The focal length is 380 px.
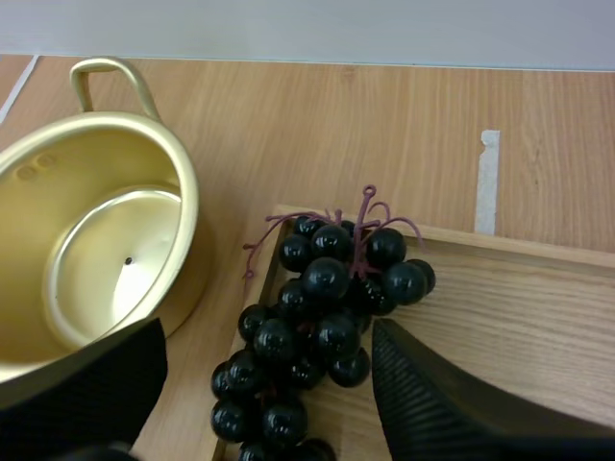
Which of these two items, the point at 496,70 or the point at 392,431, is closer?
the point at 392,431

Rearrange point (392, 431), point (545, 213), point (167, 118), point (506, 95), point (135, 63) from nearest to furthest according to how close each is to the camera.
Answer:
point (392, 431)
point (545, 213)
point (506, 95)
point (167, 118)
point (135, 63)

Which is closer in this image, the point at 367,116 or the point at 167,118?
the point at 367,116

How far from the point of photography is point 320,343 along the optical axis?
0.539ft

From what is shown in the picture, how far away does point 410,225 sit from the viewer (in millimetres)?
216

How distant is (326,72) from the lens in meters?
0.309

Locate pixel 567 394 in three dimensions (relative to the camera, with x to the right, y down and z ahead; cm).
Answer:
(12.8, 8.0, 18.4)

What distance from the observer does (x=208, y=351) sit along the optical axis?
0.768ft

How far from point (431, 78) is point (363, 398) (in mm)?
235

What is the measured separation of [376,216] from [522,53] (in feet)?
0.518

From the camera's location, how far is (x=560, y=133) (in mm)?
248

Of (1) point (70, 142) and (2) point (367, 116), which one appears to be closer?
(1) point (70, 142)

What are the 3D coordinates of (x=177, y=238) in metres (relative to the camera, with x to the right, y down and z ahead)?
(-0.066, 0.002, 0.186)

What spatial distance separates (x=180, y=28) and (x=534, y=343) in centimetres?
35.1

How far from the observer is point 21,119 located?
14.03 inches

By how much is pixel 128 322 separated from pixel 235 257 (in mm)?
94

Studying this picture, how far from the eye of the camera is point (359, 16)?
10.52 inches

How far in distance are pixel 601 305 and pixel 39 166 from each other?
0.347m

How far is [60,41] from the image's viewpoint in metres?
0.364

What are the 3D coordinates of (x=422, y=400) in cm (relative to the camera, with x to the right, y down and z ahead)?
(2.3, 3.5, 7.7)

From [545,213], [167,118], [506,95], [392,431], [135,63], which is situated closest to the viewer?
[392,431]

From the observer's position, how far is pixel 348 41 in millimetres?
289

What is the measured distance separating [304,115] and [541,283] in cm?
20.1
